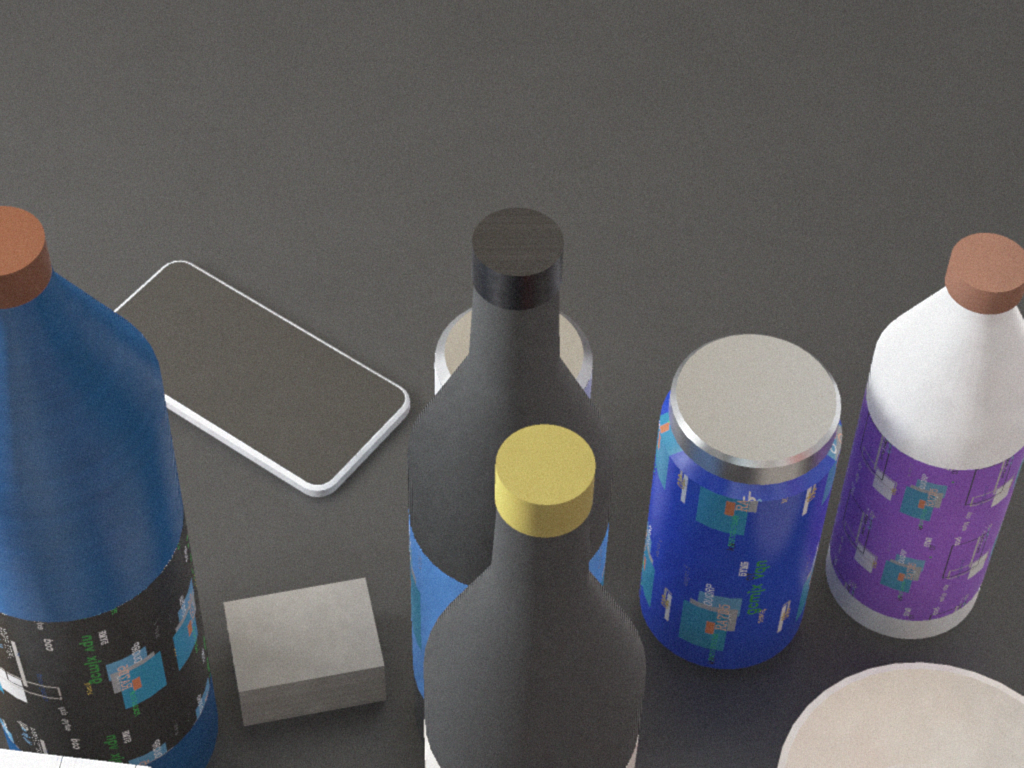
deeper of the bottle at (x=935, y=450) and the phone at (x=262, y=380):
the phone
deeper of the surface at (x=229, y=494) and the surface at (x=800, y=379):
the surface at (x=229, y=494)
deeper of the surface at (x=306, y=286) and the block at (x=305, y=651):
the surface at (x=306, y=286)
